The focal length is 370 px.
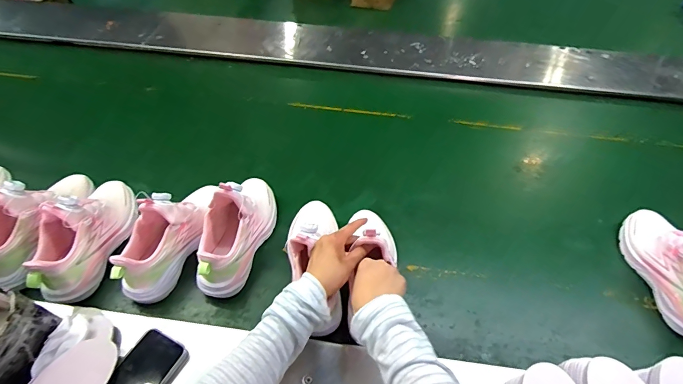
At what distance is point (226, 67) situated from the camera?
3.727 ft

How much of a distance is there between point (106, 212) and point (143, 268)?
16.3cm

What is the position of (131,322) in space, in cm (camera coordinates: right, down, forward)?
(-32.6, 20.2, 58.0)

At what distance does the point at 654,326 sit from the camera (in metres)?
0.622

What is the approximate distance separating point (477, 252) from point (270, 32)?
0.960 meters

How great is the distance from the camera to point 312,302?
49.8cm

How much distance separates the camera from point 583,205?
0.826 meters

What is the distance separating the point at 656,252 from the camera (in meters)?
0.650

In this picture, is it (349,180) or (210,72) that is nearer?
(349,180)

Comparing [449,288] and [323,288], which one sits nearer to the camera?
[323,288]

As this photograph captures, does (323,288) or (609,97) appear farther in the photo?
(609,97)

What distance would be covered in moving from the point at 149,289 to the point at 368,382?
396mm

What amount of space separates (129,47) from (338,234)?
3.293 ft

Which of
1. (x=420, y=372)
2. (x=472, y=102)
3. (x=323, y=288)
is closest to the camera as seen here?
(x=420, y=372)

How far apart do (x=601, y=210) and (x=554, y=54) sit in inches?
23.70

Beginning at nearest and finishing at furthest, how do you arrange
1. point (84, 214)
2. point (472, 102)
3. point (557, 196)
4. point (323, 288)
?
point (323, 288) < point (84, 214) < point (557, 196) < point (472, 102)

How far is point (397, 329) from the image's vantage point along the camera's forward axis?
1.436ft

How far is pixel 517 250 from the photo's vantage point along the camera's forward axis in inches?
28.27

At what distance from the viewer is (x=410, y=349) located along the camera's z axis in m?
0.414

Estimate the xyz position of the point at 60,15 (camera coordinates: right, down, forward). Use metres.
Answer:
(-0.913, -0.574, 1.215)

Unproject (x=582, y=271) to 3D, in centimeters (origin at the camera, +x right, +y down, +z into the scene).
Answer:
(44.4, 14.6, 69.0)

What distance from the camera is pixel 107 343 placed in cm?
52.8

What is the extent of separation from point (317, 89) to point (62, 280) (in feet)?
2.440
